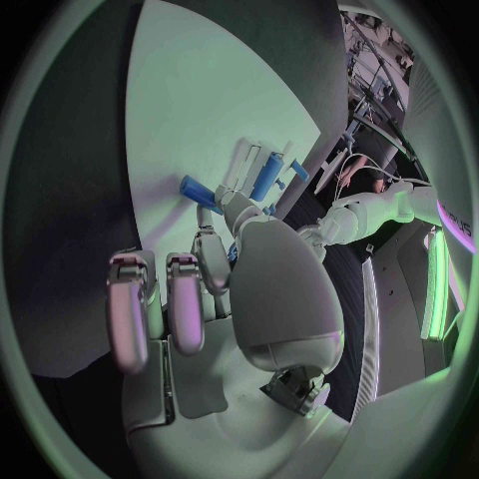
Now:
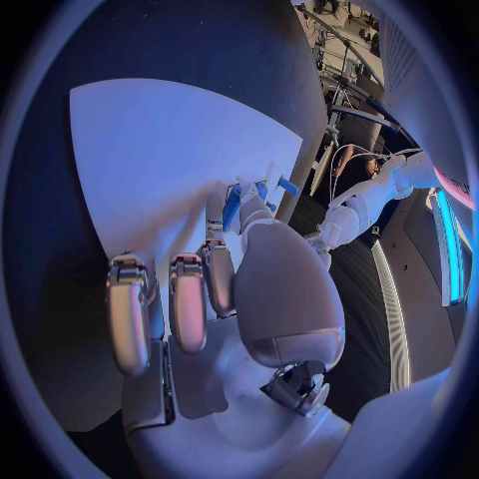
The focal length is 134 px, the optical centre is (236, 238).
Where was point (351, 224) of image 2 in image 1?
[351, 226]
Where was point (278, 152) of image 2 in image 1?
[298, 135]
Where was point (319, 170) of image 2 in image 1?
[328, 172]
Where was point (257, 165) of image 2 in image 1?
[278, 138]
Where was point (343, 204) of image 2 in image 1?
[346, 206]
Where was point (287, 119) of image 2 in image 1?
[312, 108]
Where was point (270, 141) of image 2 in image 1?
[293, 121]
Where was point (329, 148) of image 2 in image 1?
[342, 153]
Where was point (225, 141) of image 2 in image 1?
[258, 103]
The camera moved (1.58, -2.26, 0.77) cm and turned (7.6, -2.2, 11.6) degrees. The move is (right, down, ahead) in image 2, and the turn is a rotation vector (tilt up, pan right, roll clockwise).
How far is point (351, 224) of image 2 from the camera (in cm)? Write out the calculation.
Match in image 1: (351, 226)
Lens distortion: too large to triangulate
Depth ≈ 28.3 cm
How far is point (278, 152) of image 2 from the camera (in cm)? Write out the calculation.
Match in image 1: (298, 135)
Lens distortion: too large to triangulate
Depth ≈ 20.8 cm
